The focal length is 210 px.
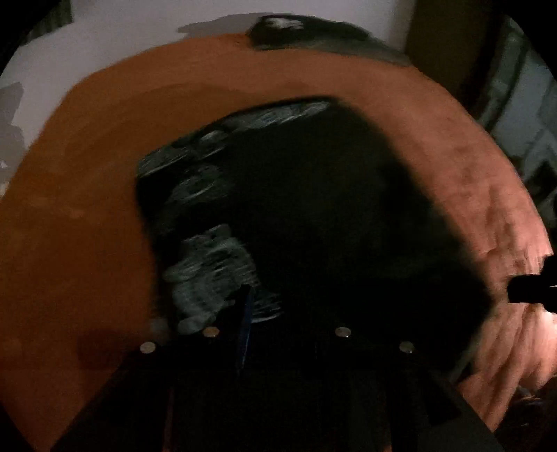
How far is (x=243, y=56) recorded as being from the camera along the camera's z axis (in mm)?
350

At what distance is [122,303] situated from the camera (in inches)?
5.76

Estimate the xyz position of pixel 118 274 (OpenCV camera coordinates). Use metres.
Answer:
(-0.144, 0.037, 0.156)

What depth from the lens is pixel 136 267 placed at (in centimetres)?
16.2

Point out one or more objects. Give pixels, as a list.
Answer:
- white wall (122,41)
- garment (331,208)

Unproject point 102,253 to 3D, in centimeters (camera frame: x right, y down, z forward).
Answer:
(-17.3, 1.9, 16.2)

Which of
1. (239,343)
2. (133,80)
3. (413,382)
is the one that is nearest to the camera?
(413,382)

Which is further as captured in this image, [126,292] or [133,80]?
[133,80]

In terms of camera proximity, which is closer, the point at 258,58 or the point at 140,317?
the point at 140,317

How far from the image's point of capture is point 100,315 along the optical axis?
0.14 m

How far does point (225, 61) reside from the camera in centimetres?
33.2

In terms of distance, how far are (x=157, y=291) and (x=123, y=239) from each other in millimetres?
68

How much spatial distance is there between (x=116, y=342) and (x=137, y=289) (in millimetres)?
55

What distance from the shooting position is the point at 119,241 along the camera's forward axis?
0.558 ft

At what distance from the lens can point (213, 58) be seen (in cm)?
34.4

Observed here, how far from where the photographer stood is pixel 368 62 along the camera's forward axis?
1.413 ft

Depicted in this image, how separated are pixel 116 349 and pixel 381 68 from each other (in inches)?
30.92

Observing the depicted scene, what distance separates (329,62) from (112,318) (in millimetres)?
598
